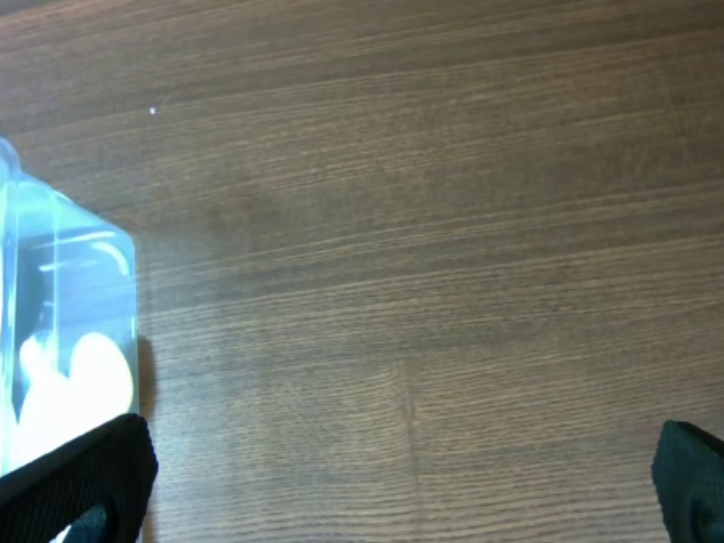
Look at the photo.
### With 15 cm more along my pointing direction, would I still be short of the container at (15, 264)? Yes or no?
no

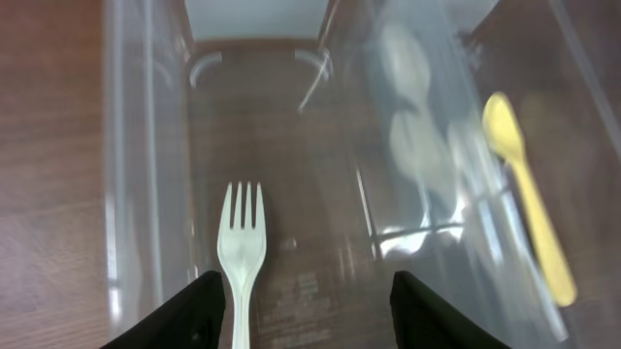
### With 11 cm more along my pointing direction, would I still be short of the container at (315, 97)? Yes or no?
yes

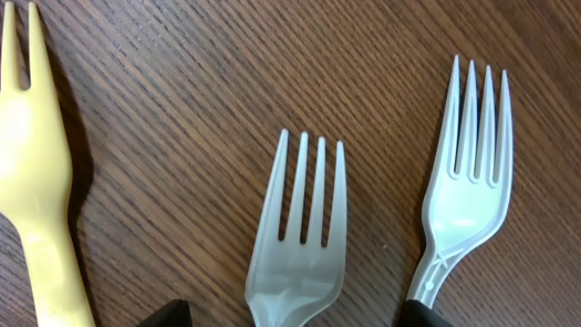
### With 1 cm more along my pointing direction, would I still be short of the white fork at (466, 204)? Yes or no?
yes

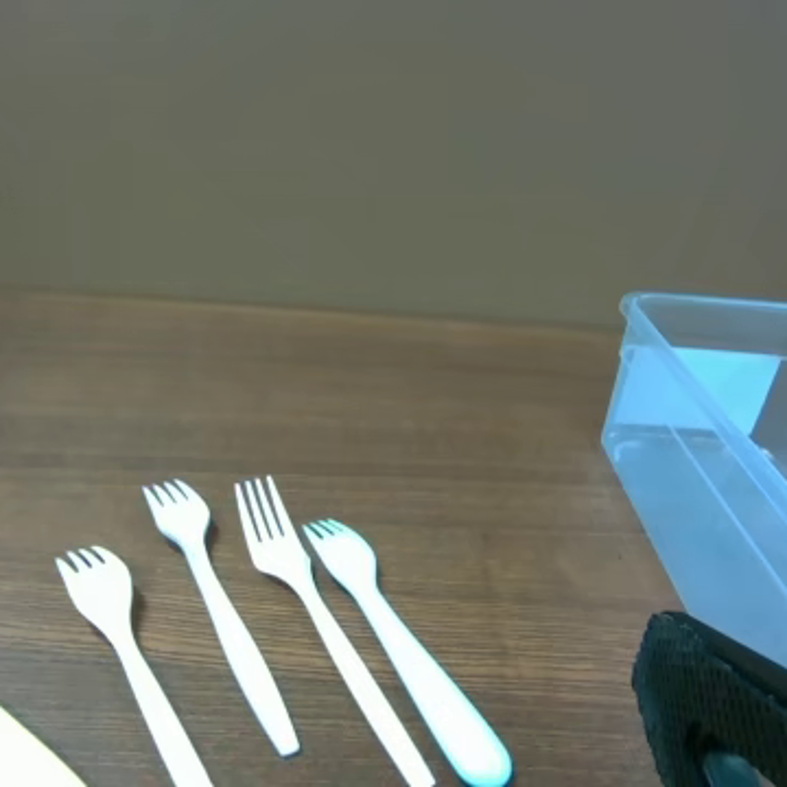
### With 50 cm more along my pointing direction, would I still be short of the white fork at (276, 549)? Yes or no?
no

